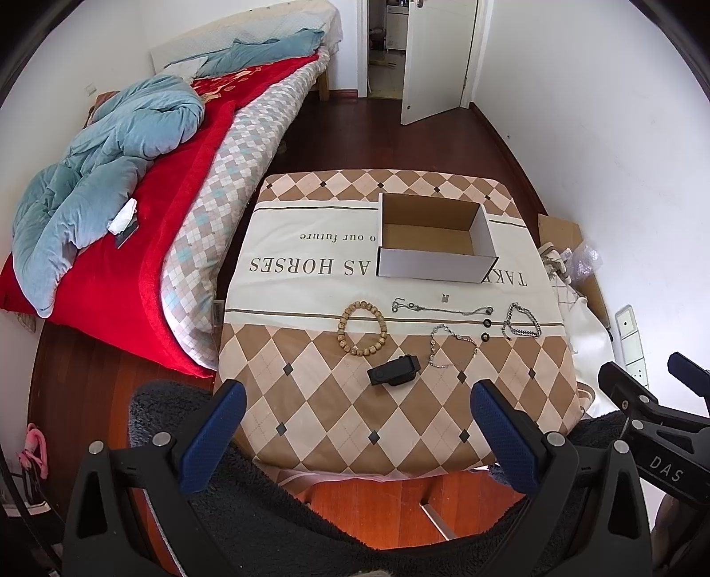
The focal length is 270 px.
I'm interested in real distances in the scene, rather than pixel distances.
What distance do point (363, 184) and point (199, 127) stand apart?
2.007 ft

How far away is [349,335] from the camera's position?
1.250ft

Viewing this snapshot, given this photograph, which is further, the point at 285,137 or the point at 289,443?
the point at 285,137

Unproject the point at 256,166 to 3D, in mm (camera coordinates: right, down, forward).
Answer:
(-262, -351, 615)

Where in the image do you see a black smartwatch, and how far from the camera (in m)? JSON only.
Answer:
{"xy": [394, 370], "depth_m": 0.308}

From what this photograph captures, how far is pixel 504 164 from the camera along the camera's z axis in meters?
1.346

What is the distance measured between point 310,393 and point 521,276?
0.404 metres

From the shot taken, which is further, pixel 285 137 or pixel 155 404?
pixel 285 137

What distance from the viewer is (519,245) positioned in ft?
1.514

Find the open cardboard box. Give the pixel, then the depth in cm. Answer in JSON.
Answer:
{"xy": [433, 266], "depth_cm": 39.1}

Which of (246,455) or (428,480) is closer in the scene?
(246,455)

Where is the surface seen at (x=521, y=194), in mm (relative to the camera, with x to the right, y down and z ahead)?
(897, -585, 1210)

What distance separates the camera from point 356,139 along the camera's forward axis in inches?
55.84

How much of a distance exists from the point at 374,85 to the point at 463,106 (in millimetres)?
837

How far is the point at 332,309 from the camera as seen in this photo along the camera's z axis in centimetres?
39.9

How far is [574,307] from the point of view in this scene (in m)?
0.670

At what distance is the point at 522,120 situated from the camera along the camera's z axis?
107.6 centimetres

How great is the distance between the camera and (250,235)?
1.549ft

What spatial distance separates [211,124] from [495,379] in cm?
96.6
